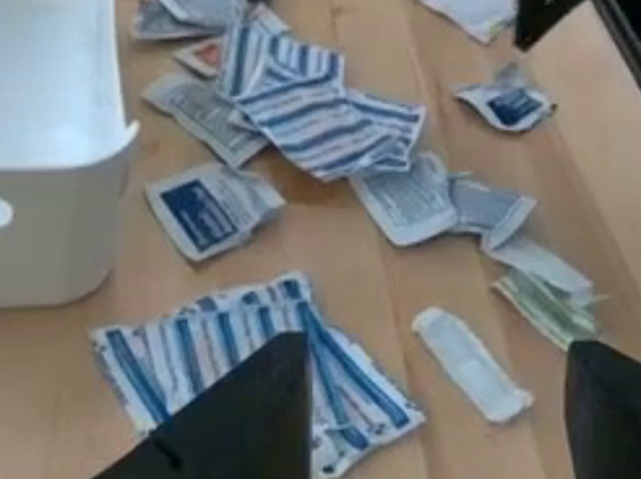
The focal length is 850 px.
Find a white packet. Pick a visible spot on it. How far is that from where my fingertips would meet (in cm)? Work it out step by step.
Where the fingertips would meet: pixel (450, 373), depth ≈ 11.0 cm
White packet: pixel (454, 344), depth ≈ 34.4 cm
Ahead = object depth − fingertip depth = 34.4 − 11.0 = 23.4 cm
Right of the fingertips ≈ 2.3 cm
Down from the fingertips ≈ 2.9 cm
Distance = √(ahead² + right² + down²) = √(23.4² + 2.3² + 2.9²) = 23.7 cm
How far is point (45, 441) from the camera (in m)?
0.279
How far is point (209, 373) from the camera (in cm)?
30.6
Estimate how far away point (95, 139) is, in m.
0.364
